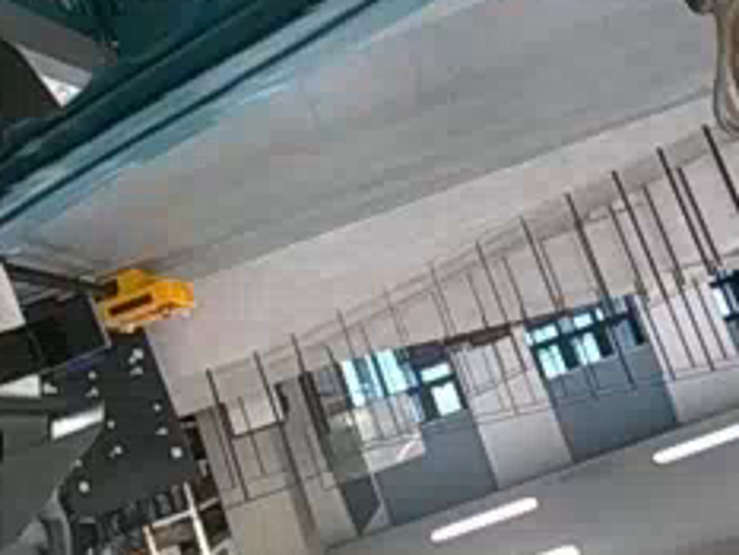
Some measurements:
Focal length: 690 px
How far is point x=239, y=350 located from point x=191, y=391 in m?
0.45m

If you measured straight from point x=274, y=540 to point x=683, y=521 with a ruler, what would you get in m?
3.77m

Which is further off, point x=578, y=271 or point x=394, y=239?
point x=578, y=271

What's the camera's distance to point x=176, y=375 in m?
4.14m

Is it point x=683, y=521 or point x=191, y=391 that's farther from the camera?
point x=683, y=521

